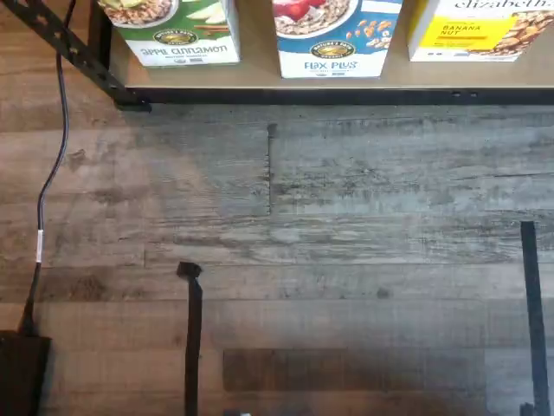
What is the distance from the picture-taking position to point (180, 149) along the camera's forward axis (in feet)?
2.466

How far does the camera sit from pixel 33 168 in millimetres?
763

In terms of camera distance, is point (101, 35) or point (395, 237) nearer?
point (101, 35)

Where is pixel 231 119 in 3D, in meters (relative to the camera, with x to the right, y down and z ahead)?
(-0.076, -0.141, 0.751)

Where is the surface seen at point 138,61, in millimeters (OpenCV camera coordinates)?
(-190, -201, 680)

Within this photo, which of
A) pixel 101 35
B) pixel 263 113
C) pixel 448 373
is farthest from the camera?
pixel 263 113

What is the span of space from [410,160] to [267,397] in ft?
1.249

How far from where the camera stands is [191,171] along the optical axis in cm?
74.7

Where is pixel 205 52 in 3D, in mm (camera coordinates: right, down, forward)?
(-96, -200, 636)

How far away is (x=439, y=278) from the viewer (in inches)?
28.02

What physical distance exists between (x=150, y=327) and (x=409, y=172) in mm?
421

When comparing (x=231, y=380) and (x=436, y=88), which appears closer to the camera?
(x=436, y=88)

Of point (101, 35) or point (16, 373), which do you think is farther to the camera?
point (16, 373)

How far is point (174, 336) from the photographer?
729 mm

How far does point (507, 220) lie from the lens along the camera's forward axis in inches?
28.10

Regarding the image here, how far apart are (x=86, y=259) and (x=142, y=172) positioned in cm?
14.7

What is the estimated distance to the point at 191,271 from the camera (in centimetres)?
73.4

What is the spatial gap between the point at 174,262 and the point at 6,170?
28.3cm

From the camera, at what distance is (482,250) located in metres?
0.712

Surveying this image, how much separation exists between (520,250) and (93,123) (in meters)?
0.625

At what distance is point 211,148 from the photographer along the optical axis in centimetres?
74.9

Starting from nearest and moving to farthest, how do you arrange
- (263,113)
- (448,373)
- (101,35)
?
(101,35) → (448,373) → (263,113)

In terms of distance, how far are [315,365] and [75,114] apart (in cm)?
49.6
